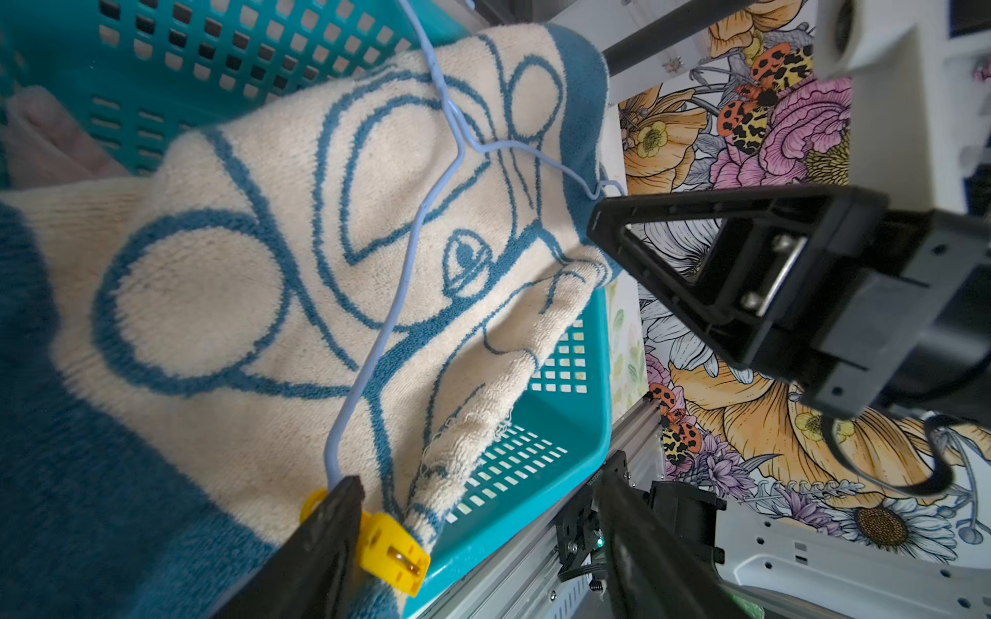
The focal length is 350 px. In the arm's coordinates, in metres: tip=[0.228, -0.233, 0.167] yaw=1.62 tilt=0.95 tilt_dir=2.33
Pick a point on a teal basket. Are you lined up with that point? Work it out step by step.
Teal basket: pixel (153, 69)
Where the gripper would land if it went straight down: (363, 442)
Gap right in the image ≈ -0.068 m
Gap up in the image ≈ 0.161 m
Image right, in the arm's axes = (cos(yaw), sin(yaw)) = (cos(1.62), sin(1.62)) = (-0.049, 0.999)
Image up, in the arm's axes = (-sin(yaw), cos(yaw)) = (-0.999, -0.049)
Move = gap right · image right + gap up · image up = -0.068 · (-0.049, 0.999) + 0.161 · (-0.999, -0.049) = (-0.158, -0.076) m
Target = tip + move = (0.228, -0.233) + (-0.158, -0.076) = (0.070, -0.309) m
Length of the move = √((-0.158)² + (-0.076)²) = 0.175 m
Lined up (within 0.02 m)? 0.175 ≥ 0.02, so no
